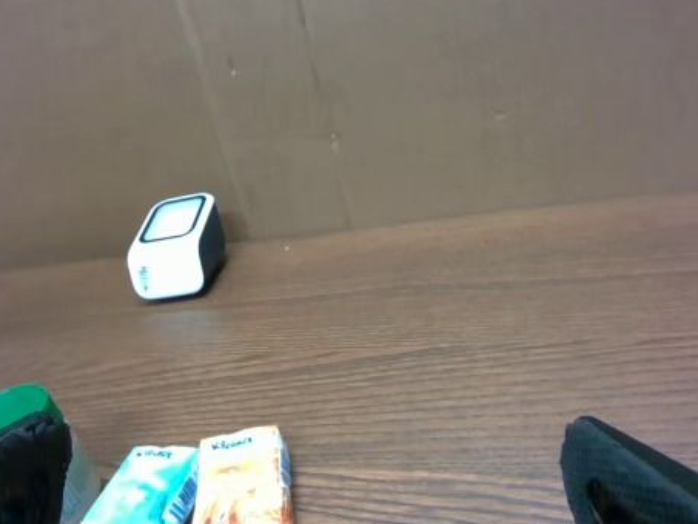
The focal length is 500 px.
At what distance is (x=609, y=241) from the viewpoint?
1.608 feet

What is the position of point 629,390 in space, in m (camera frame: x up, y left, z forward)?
(-0.082, -0.178, 0.325)

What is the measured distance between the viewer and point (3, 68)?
65.3cm

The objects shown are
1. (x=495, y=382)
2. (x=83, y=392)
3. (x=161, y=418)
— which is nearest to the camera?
(x=495, y=382)

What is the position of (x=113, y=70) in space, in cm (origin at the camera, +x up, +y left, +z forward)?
(24.6, 30.2, 62.1)

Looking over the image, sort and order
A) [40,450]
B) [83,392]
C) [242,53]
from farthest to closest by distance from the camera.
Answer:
1. [242,53]
2. [83,392]
3. [40,450]

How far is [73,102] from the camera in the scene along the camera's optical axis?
2.152ft

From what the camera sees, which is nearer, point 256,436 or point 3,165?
point 256,436

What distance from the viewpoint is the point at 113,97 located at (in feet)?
2.096

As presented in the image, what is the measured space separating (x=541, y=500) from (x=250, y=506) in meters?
0.157

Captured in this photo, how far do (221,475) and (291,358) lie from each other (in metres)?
0.147

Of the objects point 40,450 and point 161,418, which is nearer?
point 40,450

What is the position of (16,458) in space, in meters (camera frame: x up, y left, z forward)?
(-0.030, 0.051, 0.074)

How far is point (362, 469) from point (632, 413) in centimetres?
16.7

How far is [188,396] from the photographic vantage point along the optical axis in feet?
1.345

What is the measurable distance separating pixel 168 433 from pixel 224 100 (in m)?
0.405

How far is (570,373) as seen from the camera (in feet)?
1.142

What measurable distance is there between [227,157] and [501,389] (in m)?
0.456

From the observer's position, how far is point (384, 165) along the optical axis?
23.93 inches

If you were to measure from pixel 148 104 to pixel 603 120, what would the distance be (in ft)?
1.768

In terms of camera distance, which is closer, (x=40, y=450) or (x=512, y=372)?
(x=40, y=450)

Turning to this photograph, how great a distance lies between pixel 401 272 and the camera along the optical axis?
52.3 cm

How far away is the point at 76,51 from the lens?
619 millimetres
